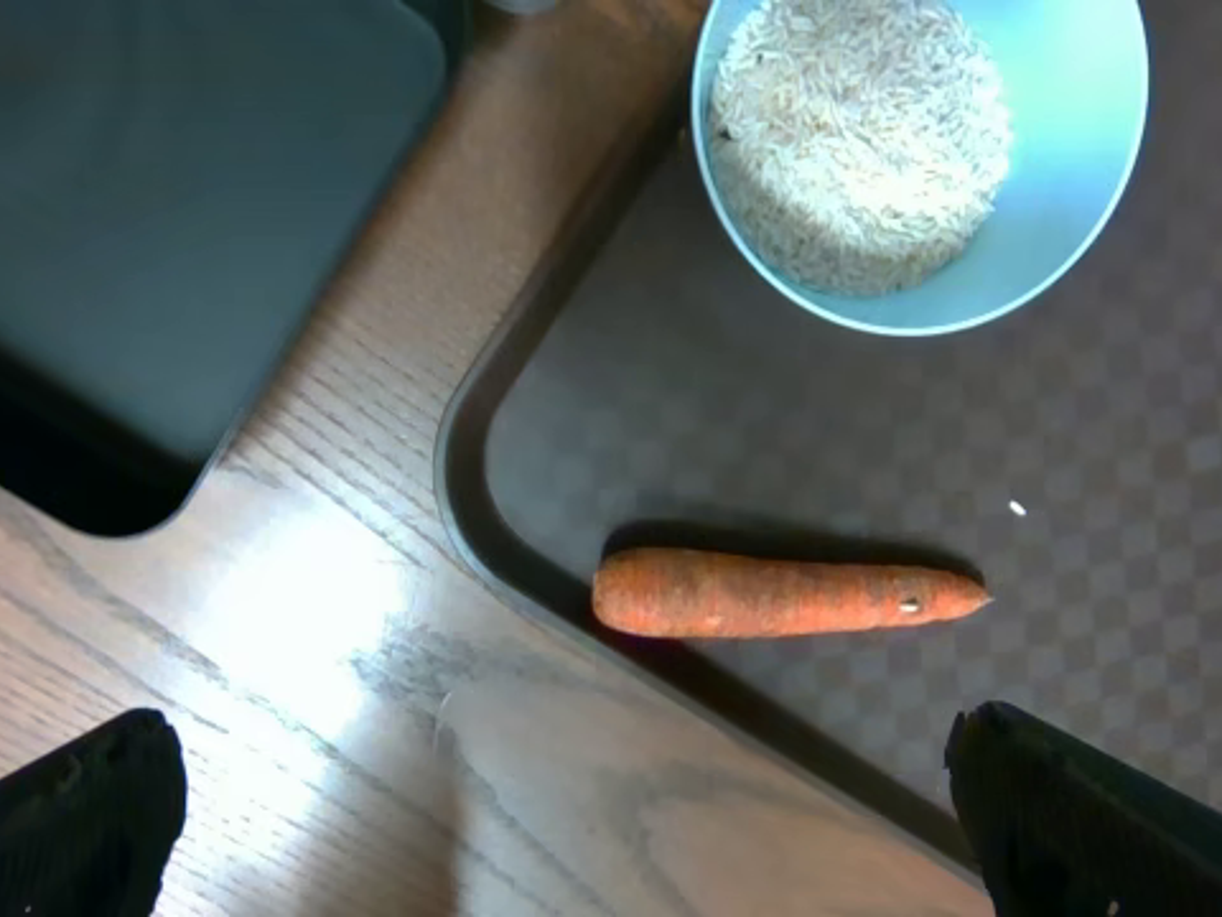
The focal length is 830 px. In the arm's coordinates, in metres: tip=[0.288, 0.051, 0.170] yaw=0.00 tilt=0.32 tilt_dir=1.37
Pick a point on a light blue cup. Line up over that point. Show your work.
Light blue cup: pixel (1067, 42)
Spot straight below the gripper: (524, 485)
Offset right in the picture ~ 0.149 m
Offset up in the picture ~ 0.129 m
Picture right, in the arm's axes = (cos(yaw), sin(yaw)) = (cos(0.00), sin(0.00)) = (1.000, 0.000)
Picture up, in the arm's axes = (-sin(yaw), cos(yaw)) = (0.000, 1.000)
Move = offset right * picture right + offset up * picture up = 0.149 * (1.000, 0.000) + 0.129 * (0.000, 1.000) = (0.149, 0.129) m
Goal = tip + move = (0.288, 0.051) + (0.149, 0.129) = (0.437, 0.180) m
Distance to move = sqrt(0.149**2 + 0.129**2) = 0.197 m
Lined up before moving (within 0.02 m)? 0.197 >= 0.02, so no
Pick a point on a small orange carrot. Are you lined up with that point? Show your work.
Small orange carrot: pixel (670, 594)
Spot straight below the gripper: (524, 485)
Offset right in the picture ~ 0.044 m
Offset up in the picture ~ -0.030 m
Picture right, in the arm's axes = (cos(yaw), sin(yaw)) = (cos(0.00), sin(0.00)) = (1.000, 0.000)
Picture up, in the arm's axes = (-sin(yaw), cos(yaw)) = (0.000, 1.000)
Move = offset right * picture right + offset up * picture up = 0.044 * (1.000, 0.000) + (-0.030) * (0.000, 1.000) = (0.044, -0.030) m
Goal = tip + move = (0.288, 0.051) + (0.044, -0.030) = (0.332, 0.021) m
Distance to move = sqrt(0.044**2 + (-0.030)**2) = 0.053 m
Lined up (within 0.02 m)? 0.053 >= 0.02, so no
